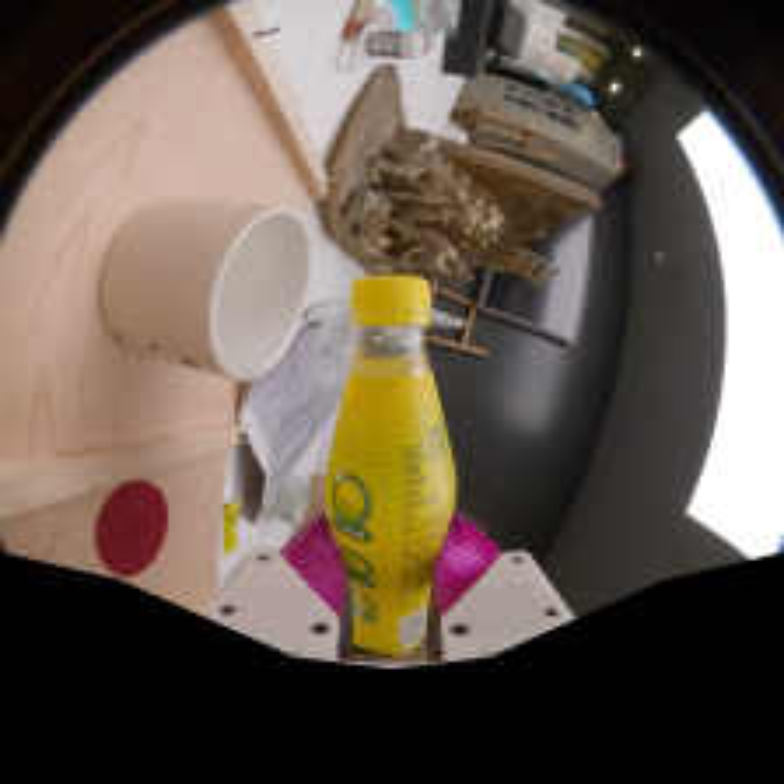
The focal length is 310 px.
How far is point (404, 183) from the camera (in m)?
0.336
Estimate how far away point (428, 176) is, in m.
0.327
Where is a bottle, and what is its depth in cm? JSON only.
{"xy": [390, 484], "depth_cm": 9.7}
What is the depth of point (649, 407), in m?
1.757
